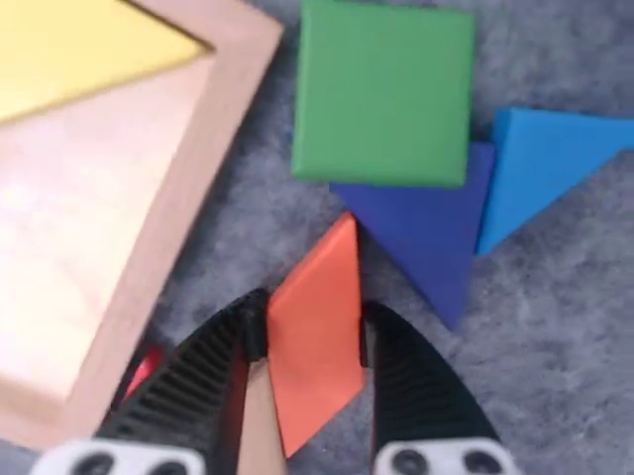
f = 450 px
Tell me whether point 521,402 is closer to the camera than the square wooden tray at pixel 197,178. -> no
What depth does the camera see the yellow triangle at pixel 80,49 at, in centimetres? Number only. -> 10
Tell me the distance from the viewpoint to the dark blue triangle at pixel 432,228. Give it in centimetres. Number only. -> 11
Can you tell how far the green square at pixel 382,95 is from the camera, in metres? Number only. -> 0.09
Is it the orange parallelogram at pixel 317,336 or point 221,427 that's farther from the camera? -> orange parallelogram at pixel 317,336
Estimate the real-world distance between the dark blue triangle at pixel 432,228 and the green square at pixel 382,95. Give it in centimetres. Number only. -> 3
